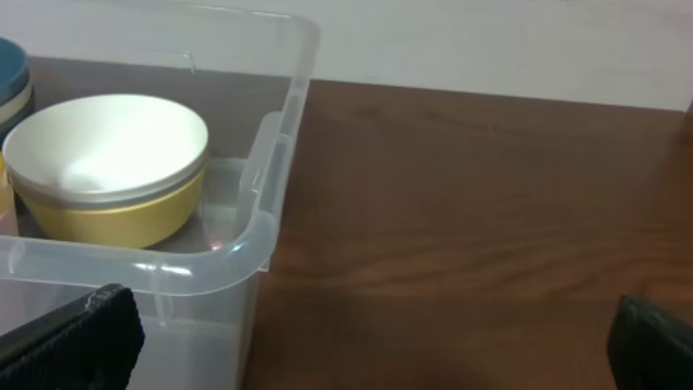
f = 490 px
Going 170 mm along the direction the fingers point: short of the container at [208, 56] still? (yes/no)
yes

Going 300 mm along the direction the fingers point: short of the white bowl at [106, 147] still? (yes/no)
no

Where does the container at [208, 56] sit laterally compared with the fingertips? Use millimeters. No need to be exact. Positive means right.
-124

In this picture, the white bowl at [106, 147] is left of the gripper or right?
left

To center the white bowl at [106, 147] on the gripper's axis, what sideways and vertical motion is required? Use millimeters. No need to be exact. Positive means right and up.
(-190, -73)

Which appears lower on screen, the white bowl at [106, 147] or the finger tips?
the finger tips

